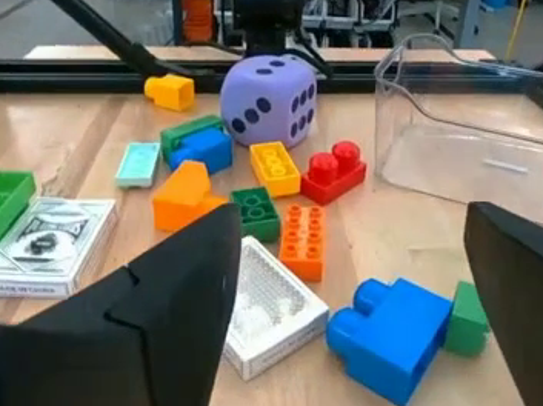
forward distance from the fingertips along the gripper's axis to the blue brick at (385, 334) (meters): 0.132
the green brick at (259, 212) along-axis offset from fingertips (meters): 0.259
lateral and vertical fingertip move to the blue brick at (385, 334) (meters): 0.036 to the right; 0.153 down
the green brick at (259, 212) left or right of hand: left
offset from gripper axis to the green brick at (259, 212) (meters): 0.048 to the left; 0.145 down
